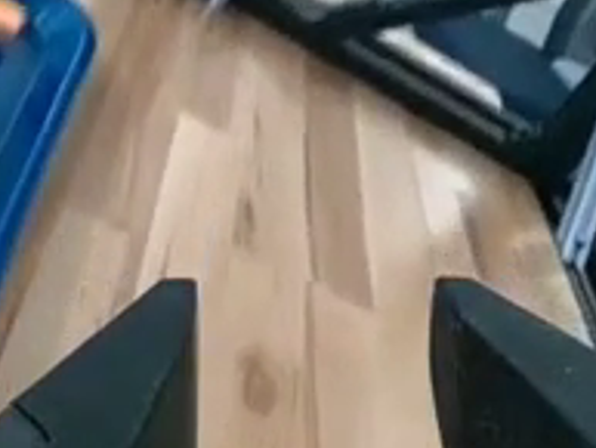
Question: Looking at this photo, would you say the spot at <464, 140> is nearer to the camera than the spot at <264, 424>?
a. Yes
b. No
Answer: b. No

Question: Looking at this photo, would you say the spot at <168, 233> is nearer to the camera than the spot at <440, 162>?
a. No
b. Yes
Answer: b. Yes

Question: Looking at this photo, would you say the spot at <63, 159> is nearer to the camera than the spot at <427, 140>?
a. Yes
b. No
Answer: a. Yes

Question: Please give distance of the spot at <264, 424> from the spot at <63, 159>.
a. 166 mm
b. 113 mm
c. 78 mm
Answer: a. 166 mm

Question: What's the camera depth reading for the spot at <63, 140>?
a. 932 mm
b. 500 mm
Answer: b. 500 mm

Question: need distance the spot at <464, 140> to the spot at <168, 233>
a. 414 mm
b. 1630 mm
c. 1032 mm
d. 654 mm
Answer: a. 414 mm

Question: In the actual world, the spot at <63, 140> is how far from the spot at <427, 140>?
a. 173 mm
b. 378 mm
Answer: b. 378 mm

